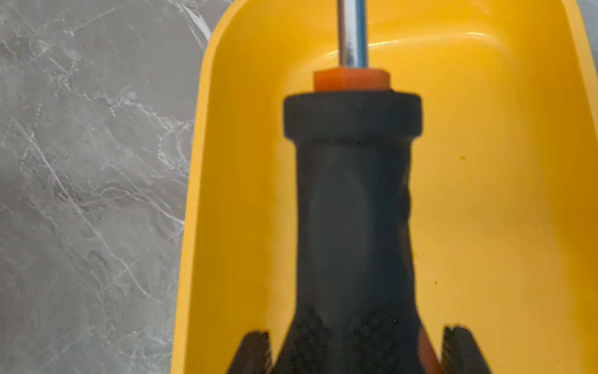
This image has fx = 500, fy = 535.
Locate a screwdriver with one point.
(353, 225)

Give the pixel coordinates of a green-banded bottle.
no green-banded bottle visible

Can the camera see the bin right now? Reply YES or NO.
YES

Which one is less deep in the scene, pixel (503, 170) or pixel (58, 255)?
pixel (503, 170)

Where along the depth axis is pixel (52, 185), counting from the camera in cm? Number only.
32.8

